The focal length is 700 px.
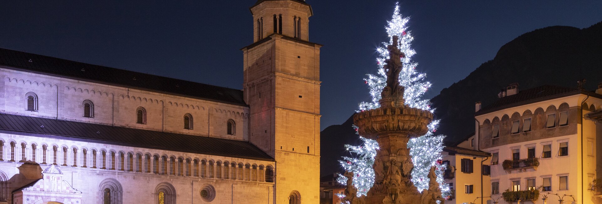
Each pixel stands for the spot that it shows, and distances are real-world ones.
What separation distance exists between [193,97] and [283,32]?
8711 millimetres

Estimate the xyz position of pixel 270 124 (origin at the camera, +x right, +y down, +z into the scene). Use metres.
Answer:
(-2.29, 1.71, 52.88)

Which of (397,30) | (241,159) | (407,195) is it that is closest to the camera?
(407,195)

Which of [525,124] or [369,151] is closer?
[369,151]

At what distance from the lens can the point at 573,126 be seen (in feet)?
141

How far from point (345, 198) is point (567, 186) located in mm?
25697

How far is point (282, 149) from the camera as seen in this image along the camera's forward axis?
52375 millimetres

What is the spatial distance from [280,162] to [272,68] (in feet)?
23.8

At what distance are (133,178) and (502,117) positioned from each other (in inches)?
991

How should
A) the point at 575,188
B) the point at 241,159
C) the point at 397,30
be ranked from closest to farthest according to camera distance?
the point at 397,30, the point at 575,188, the point at 241,159

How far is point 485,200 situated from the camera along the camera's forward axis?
47344 mm

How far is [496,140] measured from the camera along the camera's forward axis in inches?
1891

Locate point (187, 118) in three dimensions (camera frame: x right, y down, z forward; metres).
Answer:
(-8.68, 1.30, 53.50)

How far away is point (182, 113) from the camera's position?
53.0m

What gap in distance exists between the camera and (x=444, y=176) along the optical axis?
4625 centimetres

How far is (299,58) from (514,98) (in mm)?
16726

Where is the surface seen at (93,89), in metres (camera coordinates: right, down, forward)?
(-14.42, -0.89, 48.56)

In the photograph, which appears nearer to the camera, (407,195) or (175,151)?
(407,195)

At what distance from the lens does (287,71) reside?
177 ft

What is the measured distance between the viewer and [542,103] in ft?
149

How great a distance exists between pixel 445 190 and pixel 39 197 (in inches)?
900

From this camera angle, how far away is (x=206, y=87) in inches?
2226

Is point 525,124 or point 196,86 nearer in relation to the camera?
point 525,124
